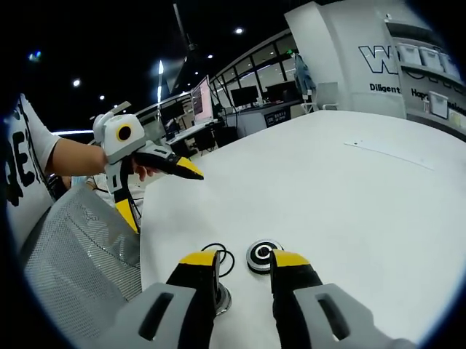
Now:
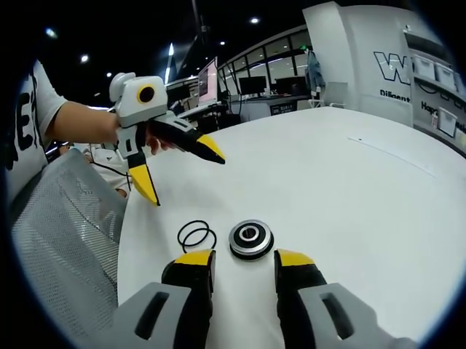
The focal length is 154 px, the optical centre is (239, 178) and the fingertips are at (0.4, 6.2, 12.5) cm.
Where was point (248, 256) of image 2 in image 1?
[264, 271]
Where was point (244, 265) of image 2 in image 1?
[260, 278]
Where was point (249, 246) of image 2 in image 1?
[264, 263]
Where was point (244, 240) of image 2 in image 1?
[260, 258]
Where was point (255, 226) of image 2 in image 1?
[268, 245]
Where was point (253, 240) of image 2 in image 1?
[268, 257]
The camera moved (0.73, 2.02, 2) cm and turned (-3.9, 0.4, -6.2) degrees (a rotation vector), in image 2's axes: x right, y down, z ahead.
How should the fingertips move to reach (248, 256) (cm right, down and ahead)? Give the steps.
In image 1: (264, 271)
Lens distortion: too large to triangulate
Estimated depth: about 13.1 cm
Right of the camera: about 0.8 cm
Down from the camera: about 7.4 cm
Offset = (right, down, depth) - fingertips = (0.8, 7.4, 13.1) - (0.4, 6.2, 12.5) = (0.4, 1.2, 0.6) cm
Is that point where the fingertips would close? maybe
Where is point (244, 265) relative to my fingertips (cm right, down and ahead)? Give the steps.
In image 1: (260, 278)
Lens distortion: too large to triangulate
Estimated depth: about 13.2 cm
Right of the camera: about 0.5 cm
Down from the camera: about 8.4 cm
Offset = (right, down, depth) - fingertips = (0.5, 8.4, 13.2) - (0.4, 6.2, 12.5) = (0.1, 2.2, 0.7) cm
Is that point where the fingertips would close? no
